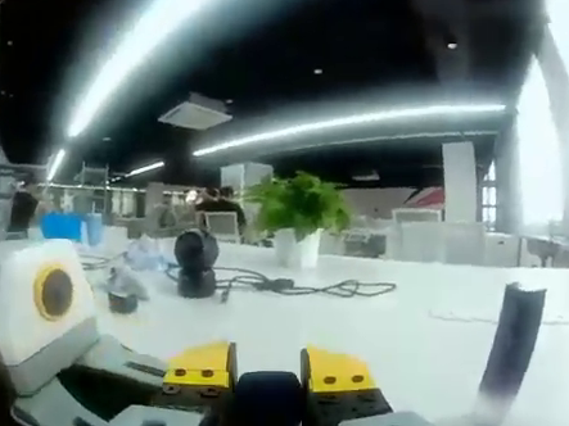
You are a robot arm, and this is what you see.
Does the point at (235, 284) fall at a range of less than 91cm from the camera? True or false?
True
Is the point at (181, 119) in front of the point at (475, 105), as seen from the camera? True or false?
False
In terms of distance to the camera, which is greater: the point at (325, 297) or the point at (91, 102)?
The point at (91, 102)
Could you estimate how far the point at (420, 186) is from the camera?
478cm
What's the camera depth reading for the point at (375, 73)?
294cm
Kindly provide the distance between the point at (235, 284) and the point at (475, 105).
418cm
